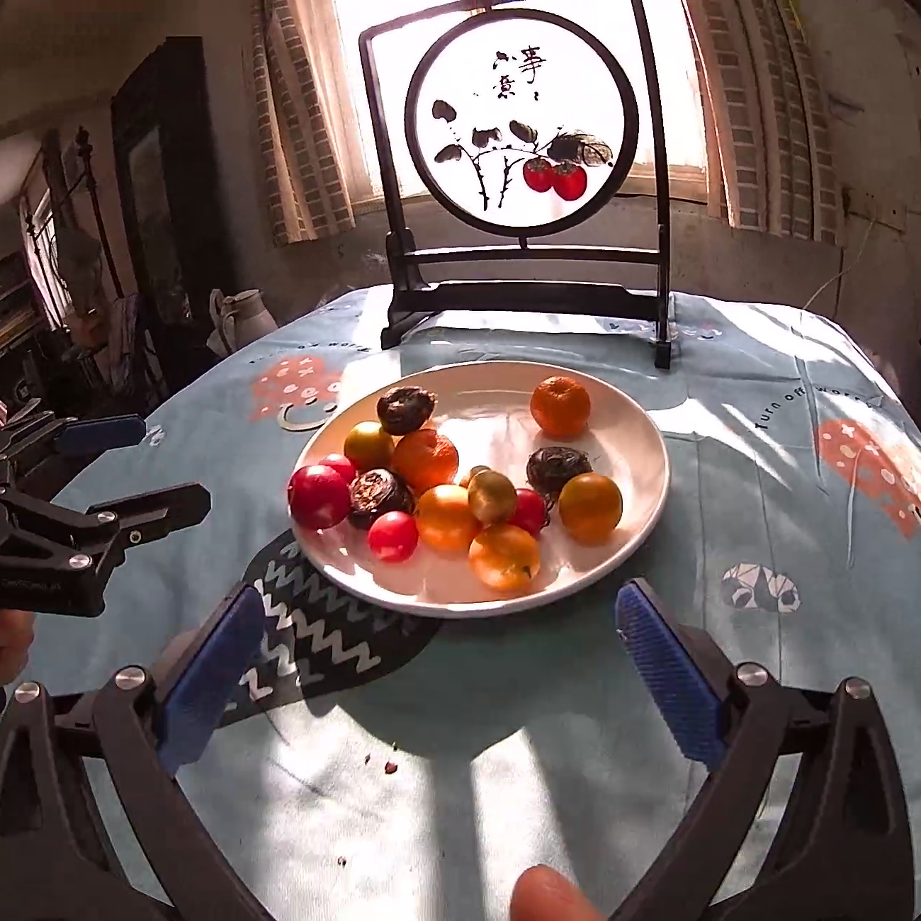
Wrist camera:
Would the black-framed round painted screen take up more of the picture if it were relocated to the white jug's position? no
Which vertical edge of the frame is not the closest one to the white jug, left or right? right
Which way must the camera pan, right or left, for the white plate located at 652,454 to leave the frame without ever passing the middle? left
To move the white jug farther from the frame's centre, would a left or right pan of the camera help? right
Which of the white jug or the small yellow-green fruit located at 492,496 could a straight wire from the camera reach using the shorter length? the small yellow-green fruit
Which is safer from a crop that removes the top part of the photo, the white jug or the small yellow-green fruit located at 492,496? the small yellow-green fruit
